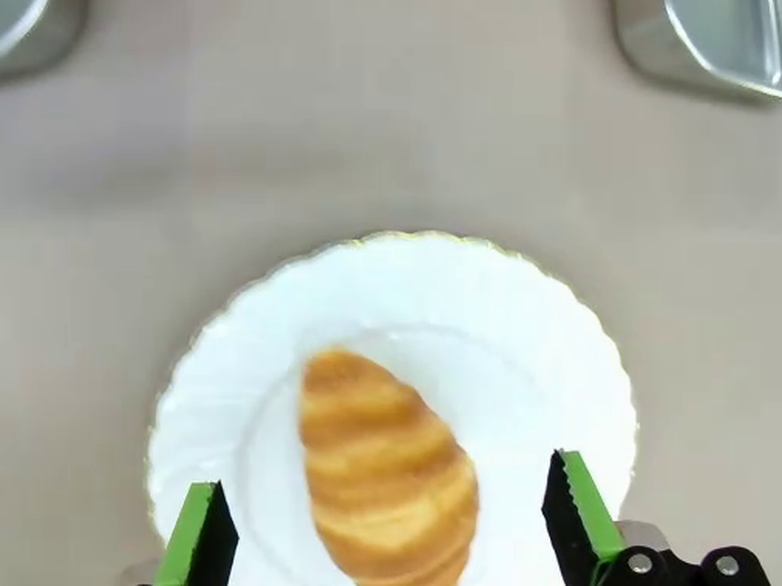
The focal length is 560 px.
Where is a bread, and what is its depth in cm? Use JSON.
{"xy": [390, 481], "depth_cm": 20.5}
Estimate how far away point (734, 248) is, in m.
0.239
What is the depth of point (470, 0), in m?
0.204
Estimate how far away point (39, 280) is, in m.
0.217
